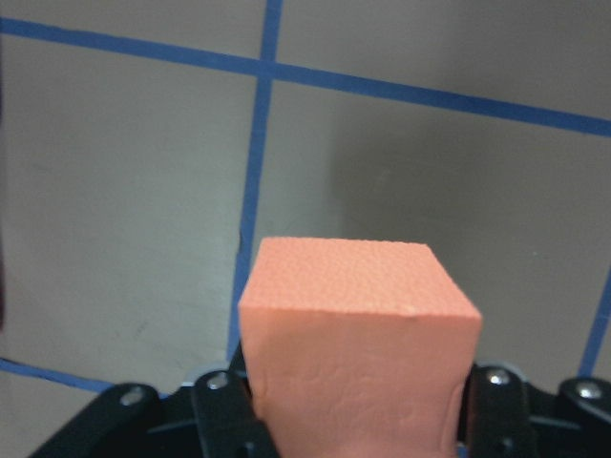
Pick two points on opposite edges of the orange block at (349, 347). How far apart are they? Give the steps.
Actual size ≈ 5.5 cm
Edges: (242, 347), (474, 347)
Size in the image = 474 − 242 = 232 px
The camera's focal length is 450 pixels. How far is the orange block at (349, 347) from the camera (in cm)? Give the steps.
Depth = focal length × actual size / size in the image = 450 × 5.5 / 232 = 10.7 cm
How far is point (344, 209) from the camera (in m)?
0.295
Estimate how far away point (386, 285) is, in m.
0.115
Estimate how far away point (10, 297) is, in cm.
32.8
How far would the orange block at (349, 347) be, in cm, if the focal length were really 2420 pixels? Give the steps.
Depth = focal length × actual size / size in the image = 2420 × 5.5 / 232 = 57.4 cm
